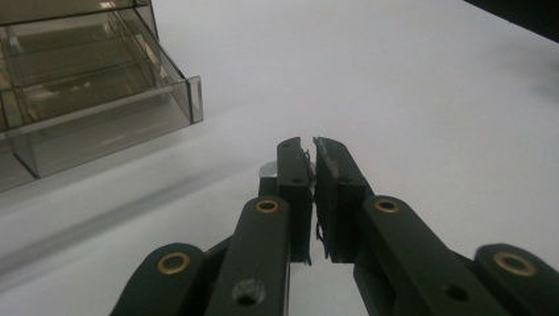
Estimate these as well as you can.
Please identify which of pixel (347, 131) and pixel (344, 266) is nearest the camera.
Pixel (344, 266).

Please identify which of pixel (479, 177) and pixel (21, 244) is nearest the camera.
Pixel (21, 244).

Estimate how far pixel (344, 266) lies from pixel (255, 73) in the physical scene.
177 millimeters.

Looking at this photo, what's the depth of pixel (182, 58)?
255 millimeters.

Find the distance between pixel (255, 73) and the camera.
252 millimeters.

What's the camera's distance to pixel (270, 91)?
237 millimeters.

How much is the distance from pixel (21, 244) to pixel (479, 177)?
274 millimeters.

